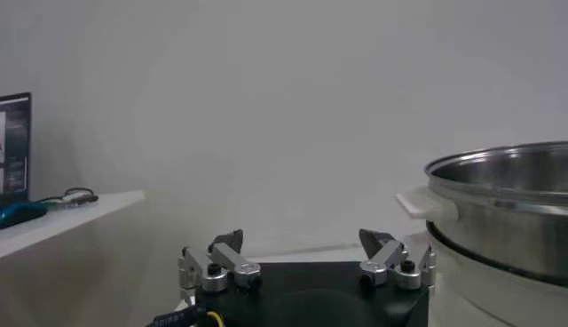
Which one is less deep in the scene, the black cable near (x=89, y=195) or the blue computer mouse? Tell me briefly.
That would be the blue computer mouse.
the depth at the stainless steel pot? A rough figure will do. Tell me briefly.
24 cm.
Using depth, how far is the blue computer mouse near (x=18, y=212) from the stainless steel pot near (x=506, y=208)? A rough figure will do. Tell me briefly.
Roughly 62 cm.
